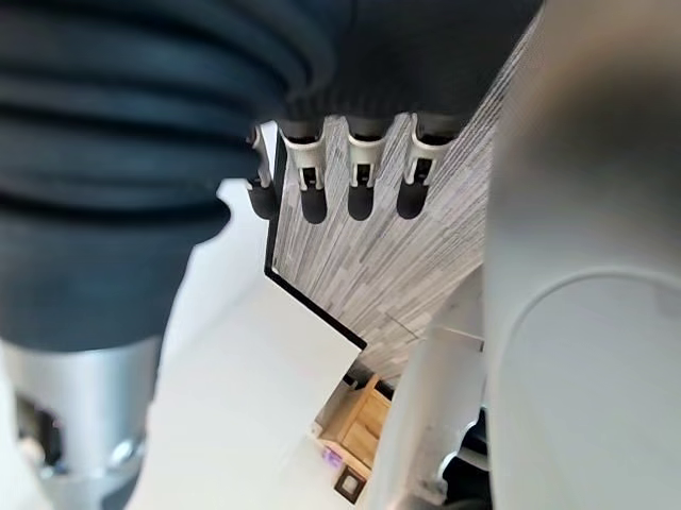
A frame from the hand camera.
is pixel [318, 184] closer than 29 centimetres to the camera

yep

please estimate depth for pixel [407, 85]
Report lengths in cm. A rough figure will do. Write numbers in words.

eight centimetres

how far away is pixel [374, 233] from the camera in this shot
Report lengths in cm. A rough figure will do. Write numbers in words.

one hundred two centimetres

